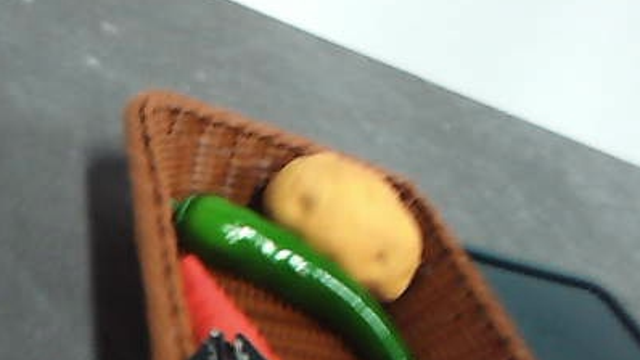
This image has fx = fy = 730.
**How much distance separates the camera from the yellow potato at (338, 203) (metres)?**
0.374 metres

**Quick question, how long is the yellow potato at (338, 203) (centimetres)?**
8.7 centimetres

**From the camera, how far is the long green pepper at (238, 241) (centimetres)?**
35.9 centimetres

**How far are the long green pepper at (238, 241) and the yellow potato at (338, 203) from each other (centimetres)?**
5.7 centimetres

